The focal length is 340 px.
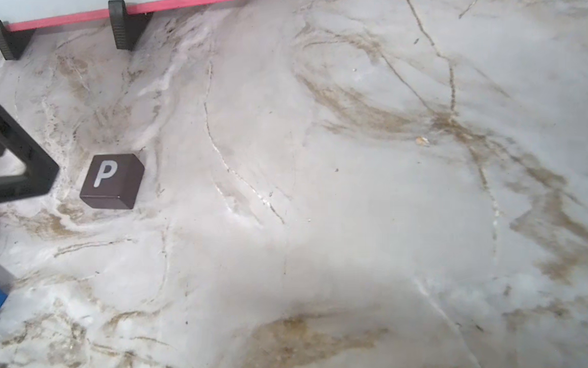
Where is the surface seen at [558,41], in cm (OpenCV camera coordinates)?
(12.4, -6.2, 20.9)

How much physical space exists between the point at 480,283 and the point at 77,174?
232 millimetres

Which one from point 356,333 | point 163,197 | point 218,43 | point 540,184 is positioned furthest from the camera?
point 218,43

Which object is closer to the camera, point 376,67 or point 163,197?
point 163,197

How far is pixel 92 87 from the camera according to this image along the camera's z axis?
0.255 metres

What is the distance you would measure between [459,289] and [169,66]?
0.222m

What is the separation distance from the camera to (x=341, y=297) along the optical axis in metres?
0.155

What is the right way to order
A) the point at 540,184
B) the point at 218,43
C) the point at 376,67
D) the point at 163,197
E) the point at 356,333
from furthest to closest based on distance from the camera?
the point at 218,43, the point at 376,67, the point at 163,197, the point at 540,184, the point at 356,333

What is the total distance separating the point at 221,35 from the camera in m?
0.257

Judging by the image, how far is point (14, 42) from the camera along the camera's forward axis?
28.7 centimetres

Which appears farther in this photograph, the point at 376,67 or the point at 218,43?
the point at 218,43

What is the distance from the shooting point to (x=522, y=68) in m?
0.204

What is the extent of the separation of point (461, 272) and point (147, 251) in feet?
0.488

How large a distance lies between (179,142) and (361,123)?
108 mm

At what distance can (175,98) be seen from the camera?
23.3 centimetres

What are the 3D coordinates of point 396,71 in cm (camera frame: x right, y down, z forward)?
(5.3, -5.6, 21.5)

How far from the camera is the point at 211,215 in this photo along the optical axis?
0.601ft

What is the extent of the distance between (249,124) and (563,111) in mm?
147

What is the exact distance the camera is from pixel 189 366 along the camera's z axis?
0.473 feet

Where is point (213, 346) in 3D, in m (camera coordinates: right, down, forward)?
(-0.037, 0.070, 0.148)

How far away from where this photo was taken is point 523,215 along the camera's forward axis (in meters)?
0.165

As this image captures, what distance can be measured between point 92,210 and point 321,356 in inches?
6.15
